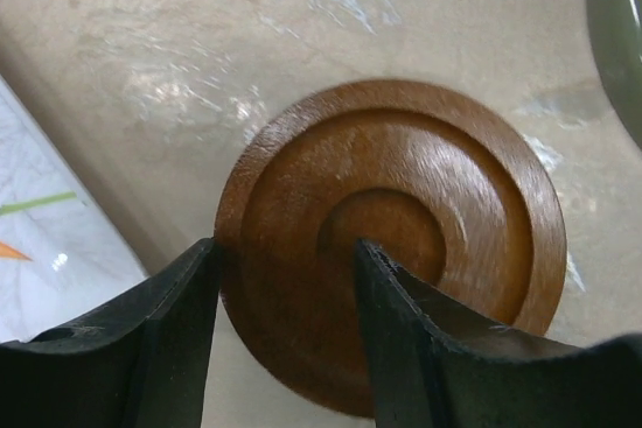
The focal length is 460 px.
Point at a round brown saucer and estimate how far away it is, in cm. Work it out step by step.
Location: (434, 200)
Endpoints: (226, 311), (538, 161)
Size in pixels = sqrt((538 - 226)^2 + (311 - 161)^2) = 346 px
Real size: about 11.1 cm
Distance = focal length * real size / size in pixels = 460 * 11.1 / 346 = 14.8 cm
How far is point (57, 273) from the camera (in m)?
0.169
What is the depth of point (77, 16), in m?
0.166
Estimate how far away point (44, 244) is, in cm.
16.9
